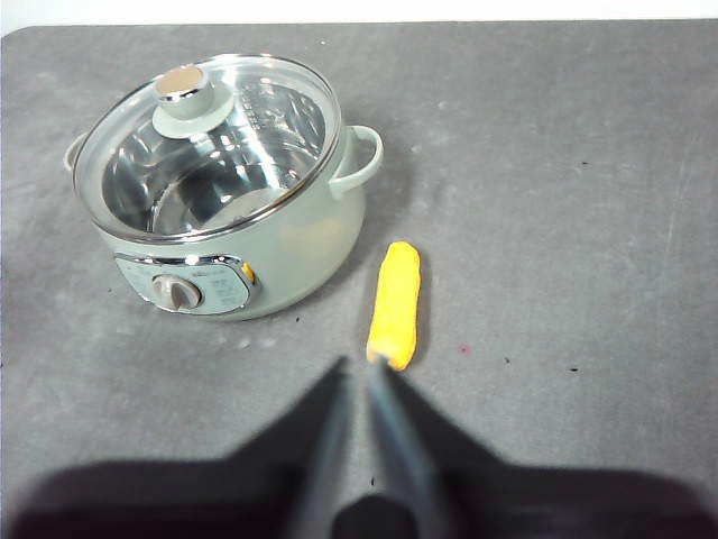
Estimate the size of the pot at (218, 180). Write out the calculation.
Physical span ≈ 21.6 cm
Opposite edges: (115, 257), (340, 120)
Apparent span = √((340 - 115)² + (257 - 120)²) = 263 px
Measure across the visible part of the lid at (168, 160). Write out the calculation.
Physical span ≈ 23.5 cm
Opposite edges: (76, 191), (337, 104)
Apparent span = √((337 - 76)² + (191 - 104)²) = 275 px
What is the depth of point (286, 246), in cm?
41.5
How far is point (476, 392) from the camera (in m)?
0.416
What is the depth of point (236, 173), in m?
0.546
